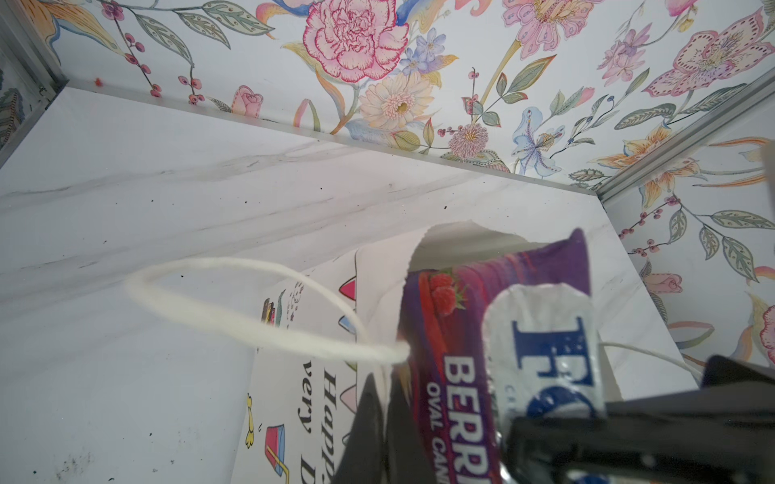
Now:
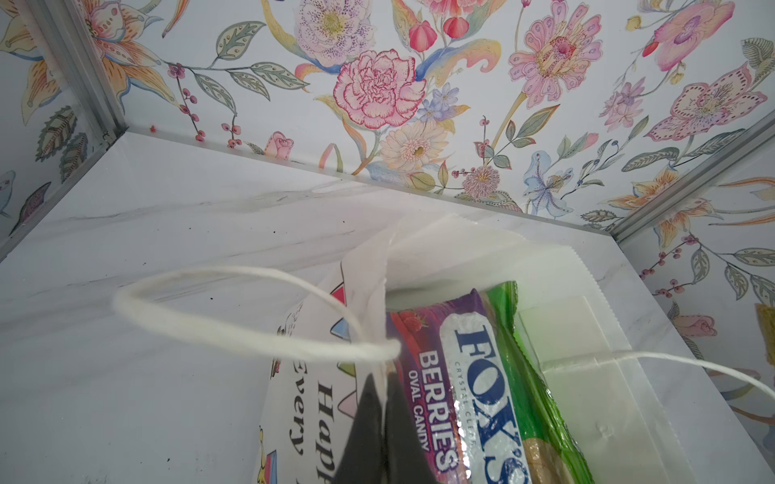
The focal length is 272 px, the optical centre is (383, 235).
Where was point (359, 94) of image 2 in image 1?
[333, 41]
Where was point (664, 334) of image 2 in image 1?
[633, 293]
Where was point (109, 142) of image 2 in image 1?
[49, 99]
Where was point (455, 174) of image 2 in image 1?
[442, 133]
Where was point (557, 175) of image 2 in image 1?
[548, 133]
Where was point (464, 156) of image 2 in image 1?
[451, 113]
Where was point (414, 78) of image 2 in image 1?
[395, 22]
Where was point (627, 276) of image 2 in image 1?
[607, 237]
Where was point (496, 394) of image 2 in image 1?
moved
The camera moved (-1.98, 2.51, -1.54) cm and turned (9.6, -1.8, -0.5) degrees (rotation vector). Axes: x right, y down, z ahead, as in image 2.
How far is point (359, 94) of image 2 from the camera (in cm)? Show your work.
In image 1: (333, 41)
Lens distortion: small, but non-square pixels can throw off triangulation
Depth by eye ≈ 48.4 cm
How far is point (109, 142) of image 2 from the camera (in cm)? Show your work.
In image 1: (49, 99)
Lens distortion: small, but non-square pixels can throw off triangulation
Depth by eye ≈ 47.9 cm
